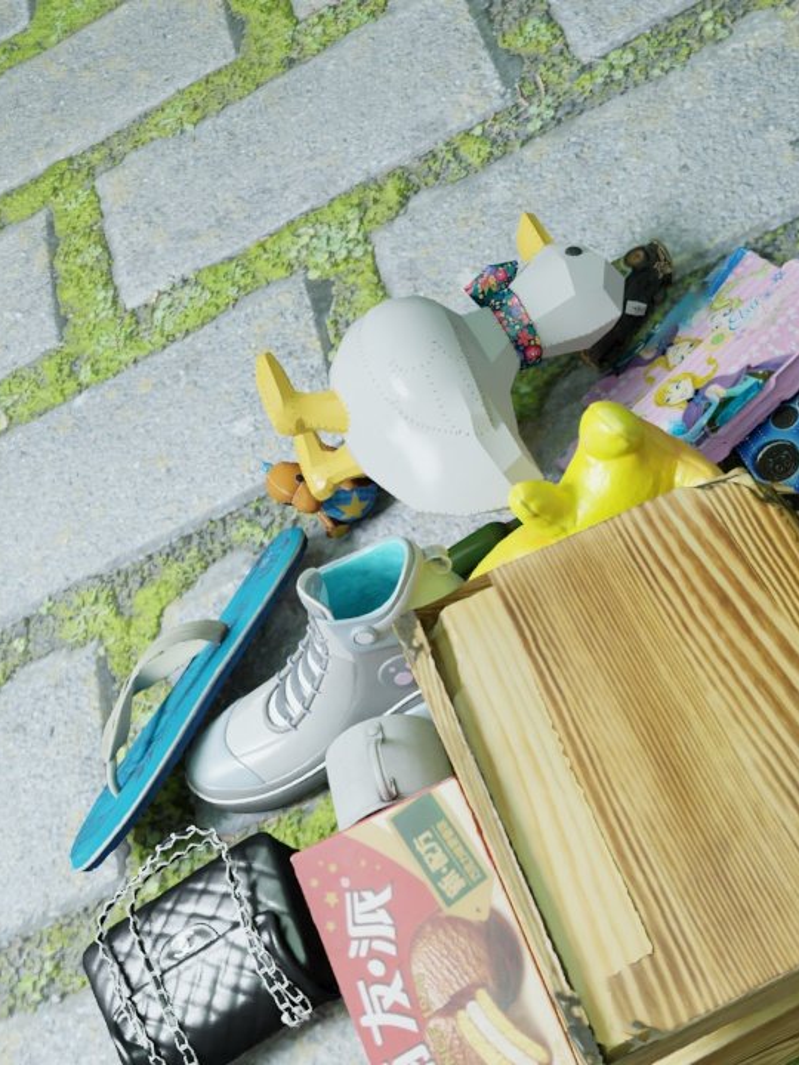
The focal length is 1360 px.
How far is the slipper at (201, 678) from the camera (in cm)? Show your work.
Edges: (286, 528), (76, 870)
Physical size parallel to the image plane ≈ 29.5 cm
Size in the image = √((286 - 76)² + (870 - 528)²) = 401 px
Distance = focal length · physical size / size in the image = 1360 · 29.5 / 401 = 100.0 cm
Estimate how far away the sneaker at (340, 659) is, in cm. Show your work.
Edges: (412, 540), (243, 812)
Physical size parallel to the image plane ≈ 21.7 cm
Size in the image = √((412 - 243)² + (812 - 540)²) = 320 px
Distance = focal length · physical size / size in the image = 1360 · 21.7 / 320 = 92.2 cm
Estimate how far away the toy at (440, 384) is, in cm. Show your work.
Edges: (300, 474), (623, 300)
Physical size parallel to the image plane ≈ 25.9 cm
Size in the image = √((623 - 300)² + (474 - 300)²) = 367 px
Distance = focal length · physical size / size in the image = 1360 · 25.9 / 367 = 96.0 cm
